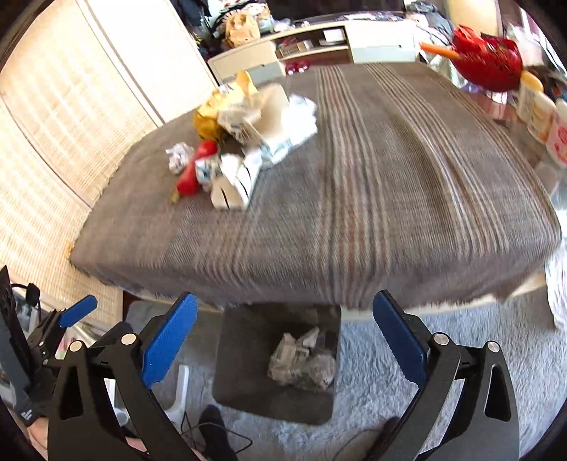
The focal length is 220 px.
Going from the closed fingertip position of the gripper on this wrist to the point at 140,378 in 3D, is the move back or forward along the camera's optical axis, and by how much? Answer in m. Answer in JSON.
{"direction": "back", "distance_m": 0.084}

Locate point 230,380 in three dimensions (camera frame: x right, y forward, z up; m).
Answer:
(-0.086, 0.294, -0.241)

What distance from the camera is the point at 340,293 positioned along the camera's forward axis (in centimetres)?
21.2

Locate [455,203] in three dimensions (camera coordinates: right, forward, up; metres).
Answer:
(0.156, 0.150, 0.028)

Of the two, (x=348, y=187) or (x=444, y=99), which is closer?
(x=348, y=187)

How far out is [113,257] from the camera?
0.282 metres

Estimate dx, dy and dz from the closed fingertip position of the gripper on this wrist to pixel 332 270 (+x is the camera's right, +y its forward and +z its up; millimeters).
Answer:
(38, 40, 7)

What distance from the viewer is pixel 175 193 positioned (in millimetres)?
287

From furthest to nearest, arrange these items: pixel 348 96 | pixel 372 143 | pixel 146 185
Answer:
pixel 146 185, pixel 348 96, pixel 372 143

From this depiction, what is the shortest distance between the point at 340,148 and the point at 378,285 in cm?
15.5

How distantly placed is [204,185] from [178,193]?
0.064 m

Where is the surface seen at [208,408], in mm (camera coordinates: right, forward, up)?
(-208, 437, -488)

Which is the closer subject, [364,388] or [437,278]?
[437,278]

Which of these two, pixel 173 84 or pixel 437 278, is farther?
pixel 173 84

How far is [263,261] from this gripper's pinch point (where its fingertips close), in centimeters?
6.2

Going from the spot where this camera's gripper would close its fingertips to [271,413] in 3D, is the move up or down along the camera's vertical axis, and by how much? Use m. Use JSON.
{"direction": "down", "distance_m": 0.220}

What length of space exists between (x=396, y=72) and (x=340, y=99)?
0.201m

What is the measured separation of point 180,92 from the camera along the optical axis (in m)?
0.787

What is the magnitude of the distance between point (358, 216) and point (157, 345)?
17.1 centimetres

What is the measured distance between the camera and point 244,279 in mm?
202

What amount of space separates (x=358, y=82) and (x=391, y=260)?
1.204ft

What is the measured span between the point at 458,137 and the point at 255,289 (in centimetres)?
30.5

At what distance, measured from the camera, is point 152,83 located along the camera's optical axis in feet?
2.066

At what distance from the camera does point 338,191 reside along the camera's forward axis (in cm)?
20.0

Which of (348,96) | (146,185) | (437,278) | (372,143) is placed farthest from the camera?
(146,185)

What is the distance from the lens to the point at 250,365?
0.325 m

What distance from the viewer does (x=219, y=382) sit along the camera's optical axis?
283 mm
